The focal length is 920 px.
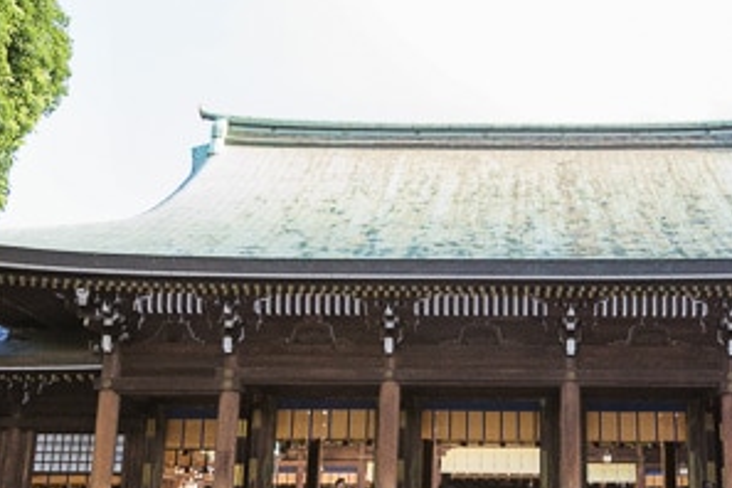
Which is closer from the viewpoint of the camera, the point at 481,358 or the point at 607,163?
the point at 481,358

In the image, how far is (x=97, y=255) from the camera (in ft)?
54.9

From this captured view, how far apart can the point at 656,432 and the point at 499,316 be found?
484cm

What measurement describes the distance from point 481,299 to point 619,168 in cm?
750

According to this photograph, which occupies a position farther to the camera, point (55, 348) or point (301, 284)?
point (55, 348)

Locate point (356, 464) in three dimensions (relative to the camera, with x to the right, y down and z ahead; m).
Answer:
(-0.15, 4.99, 21.15)

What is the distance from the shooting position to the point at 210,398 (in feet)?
65.7

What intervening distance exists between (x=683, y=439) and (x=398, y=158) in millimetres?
9981

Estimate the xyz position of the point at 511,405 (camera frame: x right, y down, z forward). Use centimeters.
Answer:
(315, 345, 1950)

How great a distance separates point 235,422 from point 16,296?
193 inches

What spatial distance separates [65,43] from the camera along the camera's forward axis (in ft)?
39.9

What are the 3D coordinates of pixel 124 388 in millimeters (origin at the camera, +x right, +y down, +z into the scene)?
(-4452, 2715, 18165)

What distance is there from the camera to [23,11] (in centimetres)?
1137

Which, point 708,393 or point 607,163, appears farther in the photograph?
point 607,163

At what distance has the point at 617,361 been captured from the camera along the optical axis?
16.8m

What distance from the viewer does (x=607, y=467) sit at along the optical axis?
20.3 meters

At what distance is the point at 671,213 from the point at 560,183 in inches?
120

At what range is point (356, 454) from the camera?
2121 centimetres

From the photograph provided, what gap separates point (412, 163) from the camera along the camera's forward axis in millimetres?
23443

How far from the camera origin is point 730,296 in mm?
15792

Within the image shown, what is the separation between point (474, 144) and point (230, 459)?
10881 millimetres
